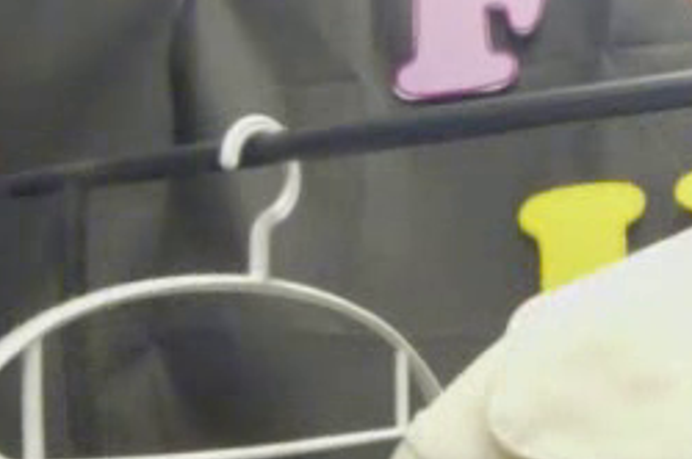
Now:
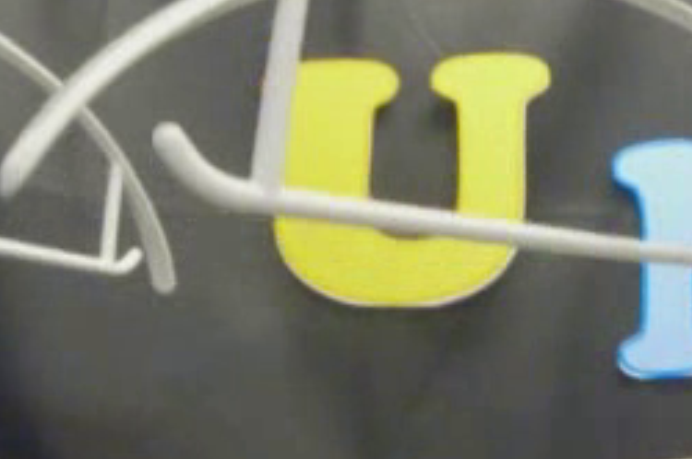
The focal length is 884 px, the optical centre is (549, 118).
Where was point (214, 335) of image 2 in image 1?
hidden
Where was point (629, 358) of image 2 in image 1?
out of view
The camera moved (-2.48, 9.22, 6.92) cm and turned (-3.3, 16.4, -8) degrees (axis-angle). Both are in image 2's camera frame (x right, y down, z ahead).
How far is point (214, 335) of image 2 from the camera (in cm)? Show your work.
In image 1: hidden, so can't triangulate
Depth ≈ 87.5 cm
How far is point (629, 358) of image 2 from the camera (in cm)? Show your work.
In image 1: out of view, so can't triangulate
Depth ≈ 96.0 cm
